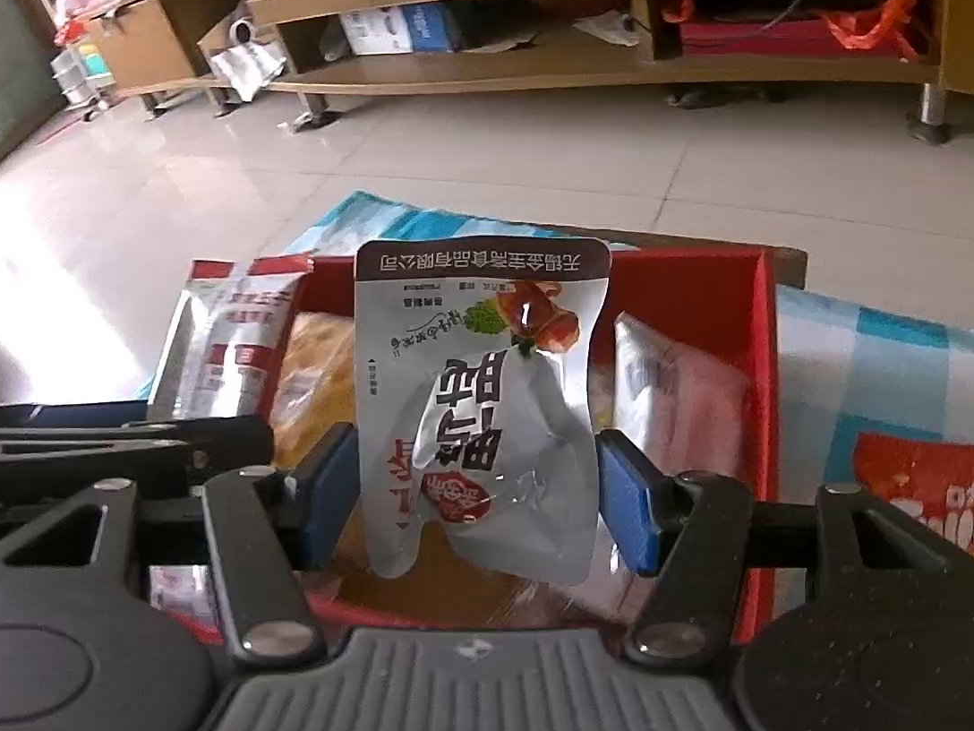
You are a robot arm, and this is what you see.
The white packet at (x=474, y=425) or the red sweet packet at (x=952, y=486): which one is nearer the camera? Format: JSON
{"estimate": "white packet"}
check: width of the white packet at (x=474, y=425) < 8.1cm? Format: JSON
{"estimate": true}
